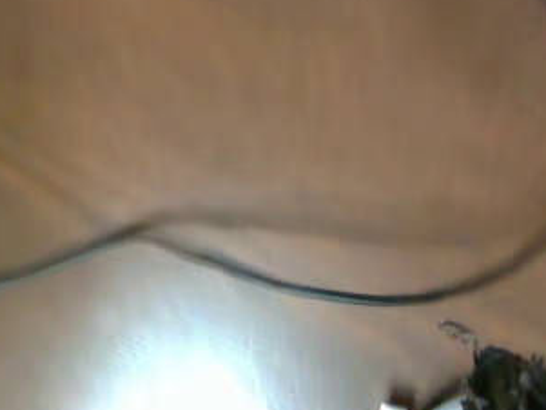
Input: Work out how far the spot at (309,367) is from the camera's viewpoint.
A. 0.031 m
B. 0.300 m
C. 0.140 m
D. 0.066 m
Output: B
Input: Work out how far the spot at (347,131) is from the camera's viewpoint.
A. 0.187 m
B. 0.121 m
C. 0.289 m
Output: C
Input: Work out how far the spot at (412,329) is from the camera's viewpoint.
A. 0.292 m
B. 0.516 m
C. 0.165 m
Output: A
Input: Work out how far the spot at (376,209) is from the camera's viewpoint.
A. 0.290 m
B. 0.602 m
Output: A
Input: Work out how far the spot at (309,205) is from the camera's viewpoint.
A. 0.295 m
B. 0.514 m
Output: A
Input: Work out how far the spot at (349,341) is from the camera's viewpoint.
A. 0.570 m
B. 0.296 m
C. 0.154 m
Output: B
